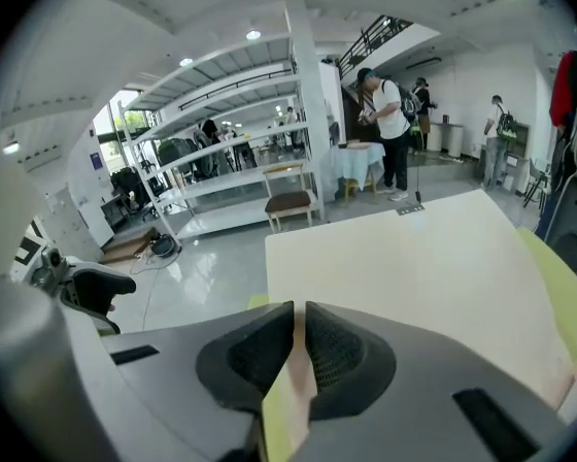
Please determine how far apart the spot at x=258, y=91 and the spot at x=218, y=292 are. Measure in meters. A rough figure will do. 1.9
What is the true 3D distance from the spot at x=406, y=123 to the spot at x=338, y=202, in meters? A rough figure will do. 1.3
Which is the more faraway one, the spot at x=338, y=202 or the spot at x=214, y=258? spot at x=338, y=202
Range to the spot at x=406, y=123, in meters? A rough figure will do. 1.3
